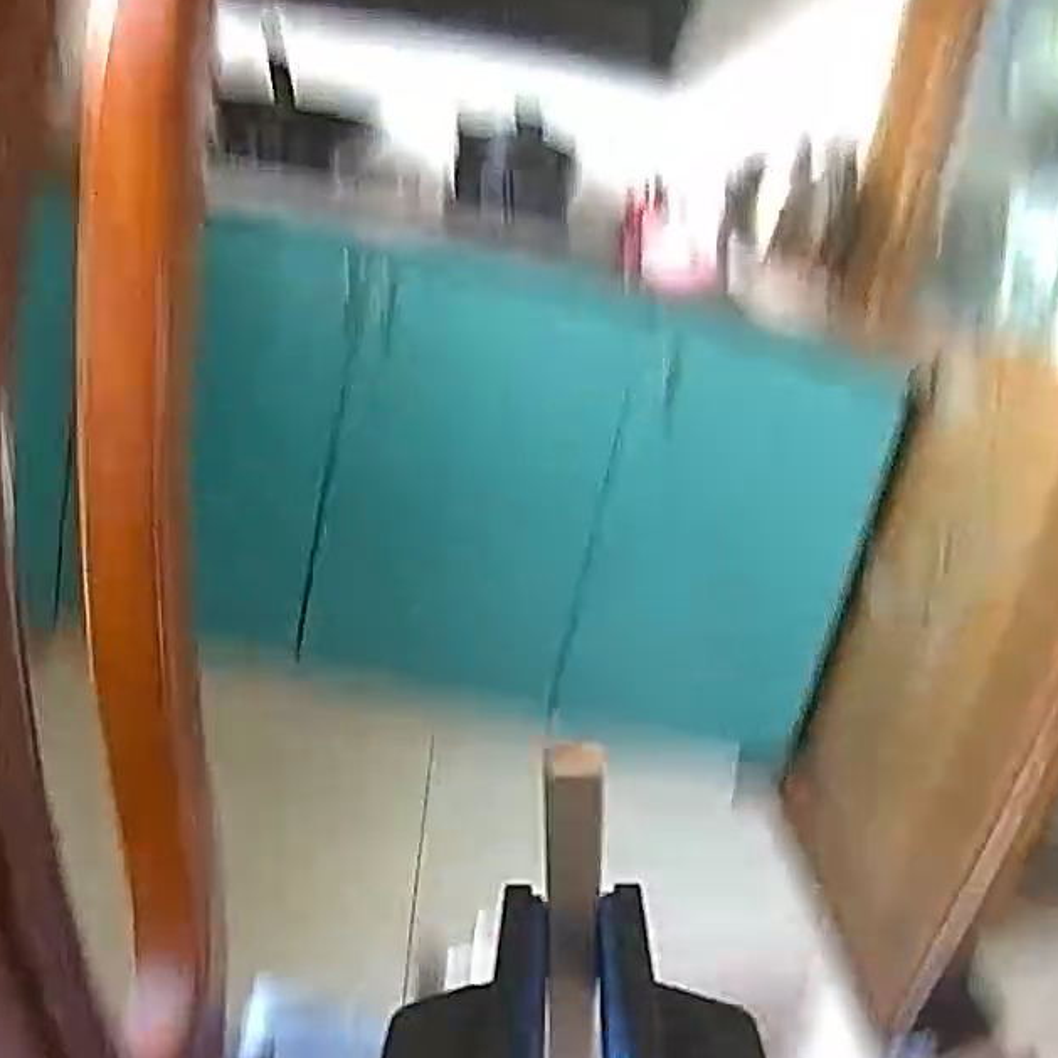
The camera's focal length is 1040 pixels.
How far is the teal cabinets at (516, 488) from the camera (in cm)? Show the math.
Actual span ≈ 71.8 cm
Endpoints: (466, 700), (569, 268)
Apparent span = sqrt((569 - 466)^2 + (700 - 268)^2) = 444 px
Depth = focal length * actual span / apparent span = 1040 * 71.8 / 444 = 168.2 cm
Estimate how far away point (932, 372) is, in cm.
159.2
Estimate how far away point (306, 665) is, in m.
1.685
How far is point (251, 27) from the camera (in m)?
1.633
